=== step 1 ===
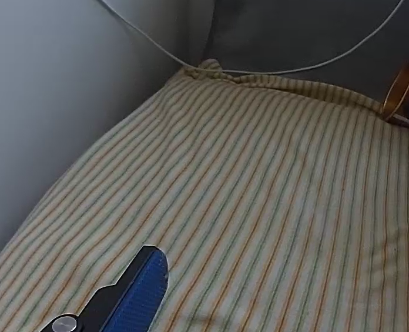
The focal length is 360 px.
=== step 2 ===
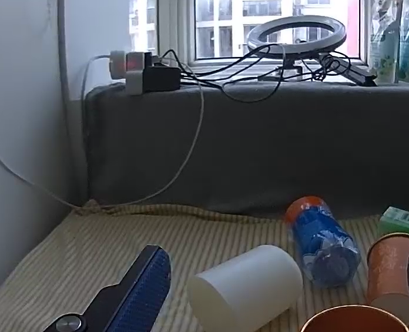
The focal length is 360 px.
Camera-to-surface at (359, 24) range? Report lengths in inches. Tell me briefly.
That's 46.0in.
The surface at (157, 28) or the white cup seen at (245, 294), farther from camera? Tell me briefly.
The surface at (157, 28), by depth.
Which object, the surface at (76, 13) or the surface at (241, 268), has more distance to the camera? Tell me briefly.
The surface at (76, 13), by depth.
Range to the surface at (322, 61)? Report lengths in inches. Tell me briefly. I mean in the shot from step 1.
Its depth is about 15.5in.
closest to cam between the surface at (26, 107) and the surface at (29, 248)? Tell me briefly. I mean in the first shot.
The surface at (29, 248) is in front.
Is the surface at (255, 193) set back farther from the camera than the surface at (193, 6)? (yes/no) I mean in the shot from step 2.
No.
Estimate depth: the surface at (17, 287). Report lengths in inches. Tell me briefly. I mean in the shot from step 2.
The camera is 15.9in from the surface at (17, 287).
